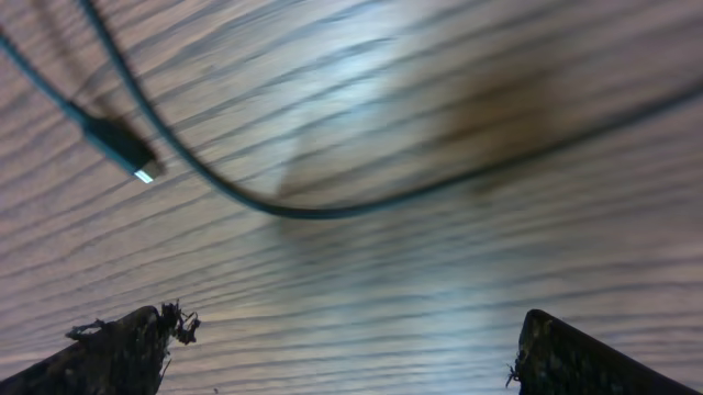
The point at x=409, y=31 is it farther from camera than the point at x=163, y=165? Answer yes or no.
no
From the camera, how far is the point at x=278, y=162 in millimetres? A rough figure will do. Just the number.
141
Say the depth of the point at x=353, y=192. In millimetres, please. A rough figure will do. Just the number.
139
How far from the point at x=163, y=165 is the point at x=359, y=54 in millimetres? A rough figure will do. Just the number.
94
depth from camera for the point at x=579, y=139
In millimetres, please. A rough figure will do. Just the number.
119
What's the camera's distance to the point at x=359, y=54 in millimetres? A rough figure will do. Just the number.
123
